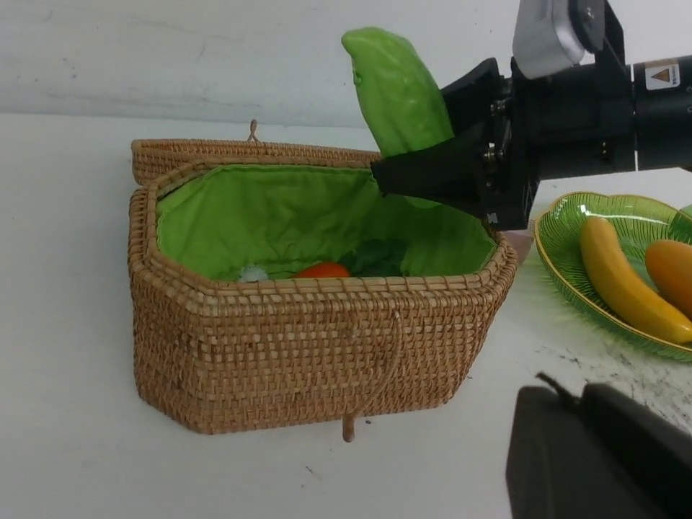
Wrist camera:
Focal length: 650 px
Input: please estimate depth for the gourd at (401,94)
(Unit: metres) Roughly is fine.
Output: About 0.38 metres from the camera.
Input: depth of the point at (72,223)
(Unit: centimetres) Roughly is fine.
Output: 59 centimetres from the camera.
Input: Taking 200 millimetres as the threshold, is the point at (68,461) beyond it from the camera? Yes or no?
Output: yes
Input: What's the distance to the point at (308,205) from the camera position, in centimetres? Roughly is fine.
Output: 51 centimetres from the camera.
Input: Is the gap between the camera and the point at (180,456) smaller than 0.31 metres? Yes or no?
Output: no
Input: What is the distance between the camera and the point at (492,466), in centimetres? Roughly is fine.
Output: I'd say 48 centimetres.
